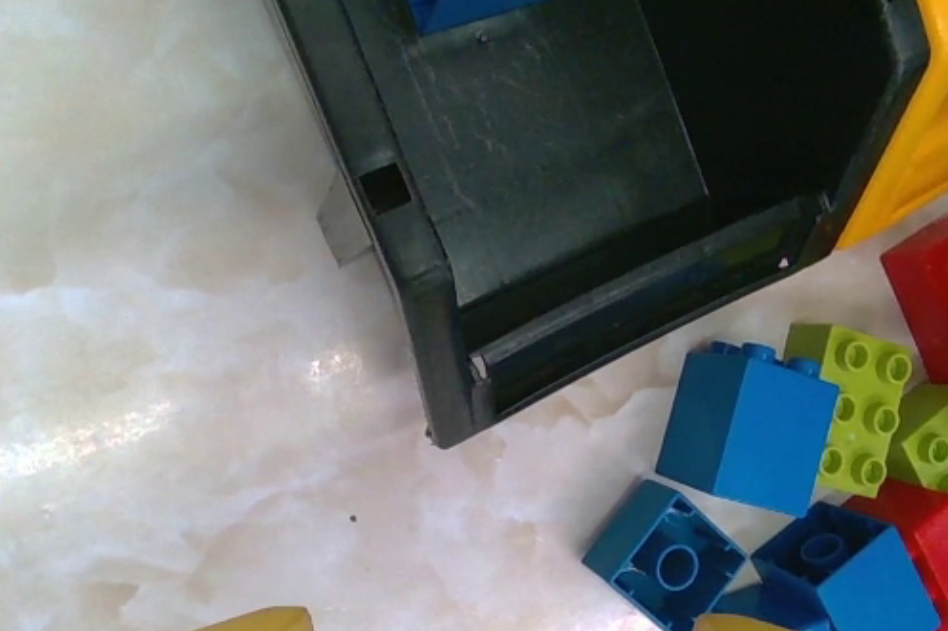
If I add a logo on one half, which half keeps it off the lime green brick at 868,368, left or right? -> left
If the lime green brick at 868,368 started tipping sideways toward the blue brick at 660,551, which side of the lime green brick at 868,368, right or left as the camera sees it, would need a brace? -> left
